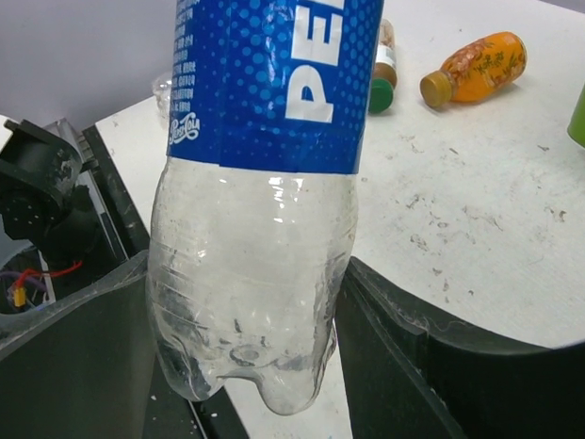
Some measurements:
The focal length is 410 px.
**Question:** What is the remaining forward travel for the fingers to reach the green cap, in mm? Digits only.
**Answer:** 356

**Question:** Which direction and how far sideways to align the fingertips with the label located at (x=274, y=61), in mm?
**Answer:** right by 7

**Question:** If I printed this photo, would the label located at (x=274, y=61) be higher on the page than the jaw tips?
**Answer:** yes

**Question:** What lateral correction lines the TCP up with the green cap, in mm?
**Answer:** right by 165

